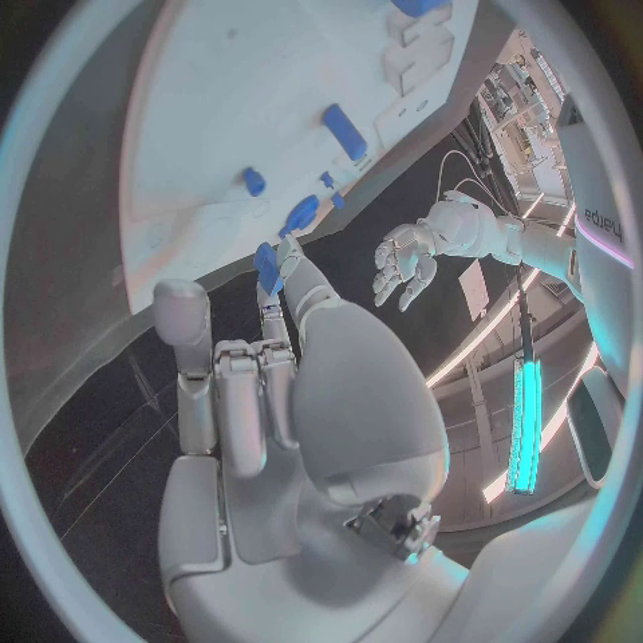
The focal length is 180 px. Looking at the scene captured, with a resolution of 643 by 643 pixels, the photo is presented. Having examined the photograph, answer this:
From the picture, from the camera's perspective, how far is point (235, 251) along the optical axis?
21.9 cm

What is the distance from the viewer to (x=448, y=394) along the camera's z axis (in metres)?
2.66

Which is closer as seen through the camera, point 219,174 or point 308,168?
point 219,174

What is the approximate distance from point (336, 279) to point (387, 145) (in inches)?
32.50

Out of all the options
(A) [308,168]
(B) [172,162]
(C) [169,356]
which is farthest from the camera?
(C) [169,356]

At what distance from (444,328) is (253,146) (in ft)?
4.39

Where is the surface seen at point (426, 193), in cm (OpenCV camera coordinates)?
(45.9, -41.7, 59.1)

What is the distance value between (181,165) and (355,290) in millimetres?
1060

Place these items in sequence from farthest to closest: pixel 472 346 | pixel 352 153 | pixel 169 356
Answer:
pixel 472 346 > pixel 169 356 > pixel 352 153

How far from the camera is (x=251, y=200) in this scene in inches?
6.02

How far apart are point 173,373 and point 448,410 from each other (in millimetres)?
3585

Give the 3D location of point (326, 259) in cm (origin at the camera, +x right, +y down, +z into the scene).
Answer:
(6.7, -29.2, 105.5)

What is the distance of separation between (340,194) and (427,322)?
3.337 feet

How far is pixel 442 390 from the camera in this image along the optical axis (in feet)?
9.14

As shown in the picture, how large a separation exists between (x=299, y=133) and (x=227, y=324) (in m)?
0.77

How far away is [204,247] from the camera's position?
15.6 centimetres

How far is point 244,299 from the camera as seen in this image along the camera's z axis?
841 mm

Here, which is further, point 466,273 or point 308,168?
point 466,273

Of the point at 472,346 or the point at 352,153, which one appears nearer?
the point at 352,153

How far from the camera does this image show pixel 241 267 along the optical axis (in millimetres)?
301

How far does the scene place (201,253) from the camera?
0.529ft

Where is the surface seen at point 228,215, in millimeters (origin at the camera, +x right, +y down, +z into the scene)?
(-80, -78, 146)

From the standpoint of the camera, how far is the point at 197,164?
0.229 ft
